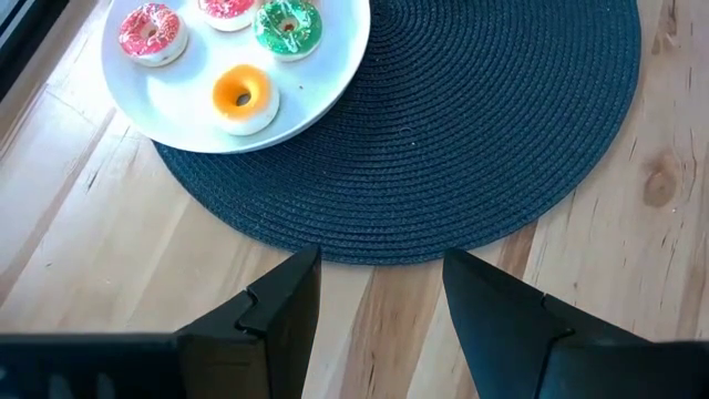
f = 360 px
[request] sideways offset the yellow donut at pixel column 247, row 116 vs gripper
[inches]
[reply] Left by 3.3 inches
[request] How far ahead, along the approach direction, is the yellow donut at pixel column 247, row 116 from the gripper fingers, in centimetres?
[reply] 14.7 centimetres
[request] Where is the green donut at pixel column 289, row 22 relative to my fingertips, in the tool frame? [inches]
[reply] Left by 2.3 inches / up by 3.5 inches / forward by 7.3 inches
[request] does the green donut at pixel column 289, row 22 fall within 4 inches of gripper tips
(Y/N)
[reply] N
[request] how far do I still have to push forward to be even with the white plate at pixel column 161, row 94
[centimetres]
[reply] 18.0 centimetres
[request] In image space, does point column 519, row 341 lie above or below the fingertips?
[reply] Below
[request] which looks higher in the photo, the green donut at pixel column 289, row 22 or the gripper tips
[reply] The green donut at pixel column 289, row 22
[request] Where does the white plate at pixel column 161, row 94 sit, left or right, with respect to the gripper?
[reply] Left
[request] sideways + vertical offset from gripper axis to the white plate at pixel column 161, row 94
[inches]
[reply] Left by 6.2 inches / up by 1.6 inches
